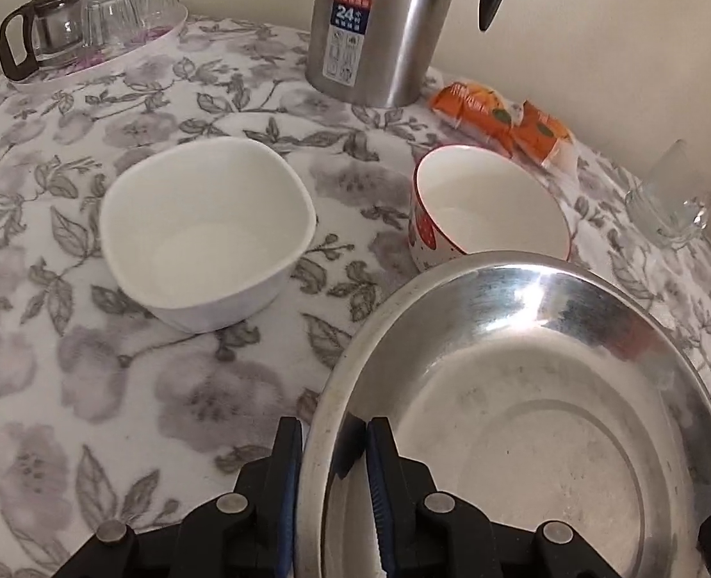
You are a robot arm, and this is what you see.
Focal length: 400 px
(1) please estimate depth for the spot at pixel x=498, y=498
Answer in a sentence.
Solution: It's roughly 13.4 cm from the lens.
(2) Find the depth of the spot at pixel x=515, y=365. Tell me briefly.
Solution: Maybe 17.6 cm.
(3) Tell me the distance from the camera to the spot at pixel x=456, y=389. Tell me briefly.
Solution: Estimated at 16.1 cm.
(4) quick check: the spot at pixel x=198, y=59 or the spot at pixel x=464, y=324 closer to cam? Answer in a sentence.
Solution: The spot at pixel x=464, y=324 is closest.
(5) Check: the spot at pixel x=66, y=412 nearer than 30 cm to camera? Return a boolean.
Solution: True
